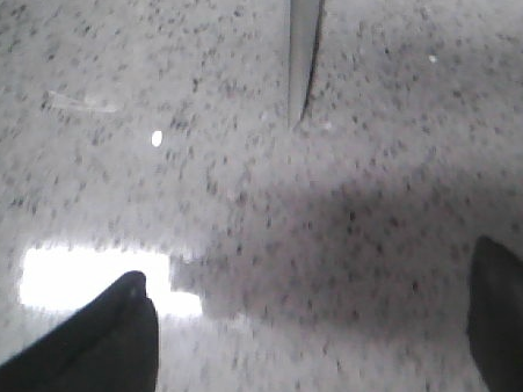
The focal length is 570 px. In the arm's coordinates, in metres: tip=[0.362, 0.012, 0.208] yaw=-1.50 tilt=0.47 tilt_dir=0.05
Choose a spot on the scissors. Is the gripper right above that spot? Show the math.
Scissors: pixel (306, 15)
Going straight down, the gripper lands at: (315, 265)
Error right in the image ≈ -0.001 m
Error up in the image ≈ 0.094 m
Image right, in the arm's axes = (cos(yaw), sin(yaw)) = (cos(-1.50), sin(-1.50)) = (0.071, -0.997)
Image up, in the arm's axes = (-sin(yaw), cos(yaw)) = (0.997, 0.071)
Move = error right * image right + error up * image up = -0.001 * (0.071, -0.997) + 0.094 * (0.997, 0.071) = (0.094, 0.008) m
Target = tip + move = (0.362, 0.012) + (0.094, 0.008) = (0.456, 0.020) m
Distance to move = sqrt(0.094^2 + 0.008^2) = 0.094 m
Lined up (within 0.02 m)? 0.094 >= 0.02, so no
